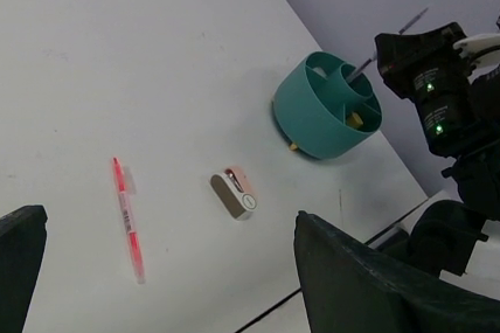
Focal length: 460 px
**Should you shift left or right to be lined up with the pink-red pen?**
left

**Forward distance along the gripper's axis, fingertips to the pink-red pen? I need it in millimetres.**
203

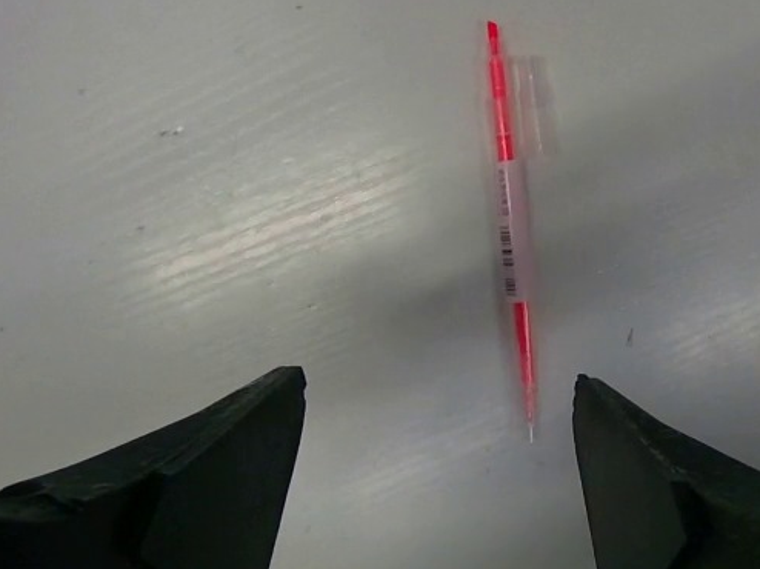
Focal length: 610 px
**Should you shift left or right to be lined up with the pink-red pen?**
right

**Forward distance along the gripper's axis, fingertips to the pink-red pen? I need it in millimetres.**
83

